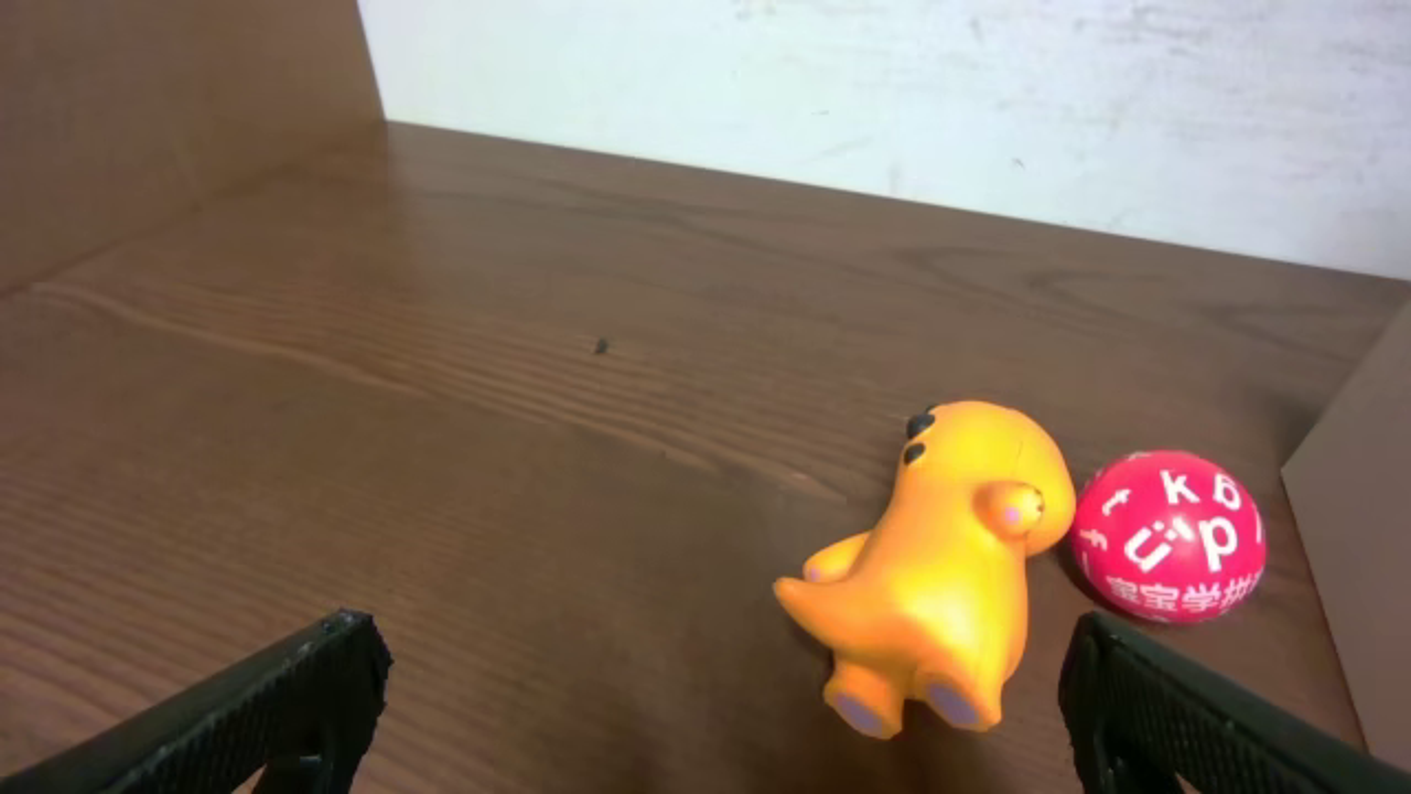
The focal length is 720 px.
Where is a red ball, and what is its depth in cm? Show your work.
Location: (1169, 528)
Edges: (1149, 619), (1192, 455)
Apparent span = √((1192 − 1149)² + (619 − 455)²) = 170 px
Real span ≈ 6.2 cm
Depth = focal length × real span ÷ apparent span = 720 × 6.2 ÷ 170 = 26.3 cm
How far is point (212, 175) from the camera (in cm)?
54.6
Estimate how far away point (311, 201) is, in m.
0.547
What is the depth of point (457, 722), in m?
0.238
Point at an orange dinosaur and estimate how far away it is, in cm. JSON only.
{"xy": [909, 598], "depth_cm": 21.0}
